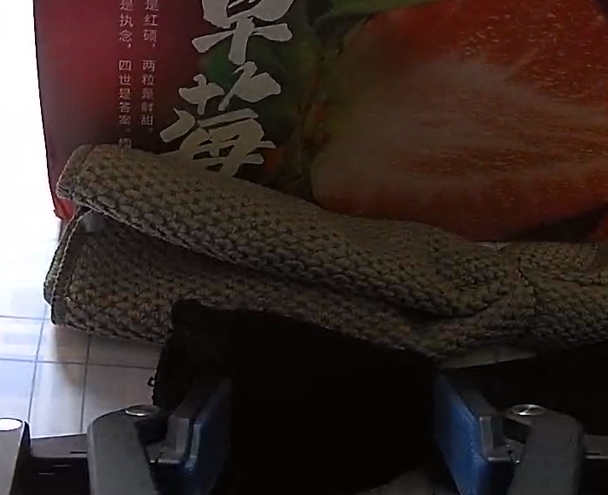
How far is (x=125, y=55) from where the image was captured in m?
0.173

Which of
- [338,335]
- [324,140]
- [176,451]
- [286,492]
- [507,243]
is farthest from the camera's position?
[507,243]

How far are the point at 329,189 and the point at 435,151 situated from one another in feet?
0.126

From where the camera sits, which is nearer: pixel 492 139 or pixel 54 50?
pixel 54 50

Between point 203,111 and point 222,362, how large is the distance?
79 mm

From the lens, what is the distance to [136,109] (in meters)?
0.187

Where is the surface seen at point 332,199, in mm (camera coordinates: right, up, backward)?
(10, 17, -223)

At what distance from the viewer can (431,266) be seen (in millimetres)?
201

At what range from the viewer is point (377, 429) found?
0.165 metres

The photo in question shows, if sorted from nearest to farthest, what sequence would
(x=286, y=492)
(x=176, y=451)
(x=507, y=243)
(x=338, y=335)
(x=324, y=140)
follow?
(x=176, y=451) → (x=286, y=492) → (x=338, y=335) → (x=324, y=140) → (x=507, y=243)

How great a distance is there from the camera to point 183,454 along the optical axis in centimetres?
9.7

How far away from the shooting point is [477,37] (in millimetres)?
178

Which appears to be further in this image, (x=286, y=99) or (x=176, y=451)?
(x=286, y=99)

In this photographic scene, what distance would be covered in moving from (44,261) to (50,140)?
4.3 centimetres

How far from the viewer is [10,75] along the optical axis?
27.8 centimetres

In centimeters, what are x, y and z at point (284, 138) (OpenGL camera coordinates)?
(-0.6, 3.5, -20.2)

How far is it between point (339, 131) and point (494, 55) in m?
0.054

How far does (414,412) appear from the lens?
0.169 metres

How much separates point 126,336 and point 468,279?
11.1cm

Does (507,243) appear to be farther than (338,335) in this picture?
Yes

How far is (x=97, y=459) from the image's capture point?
8.6 centimetres

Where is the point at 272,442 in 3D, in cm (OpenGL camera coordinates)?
(-0.8, -4.8, -15.2)

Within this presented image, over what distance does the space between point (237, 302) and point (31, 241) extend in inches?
3.34
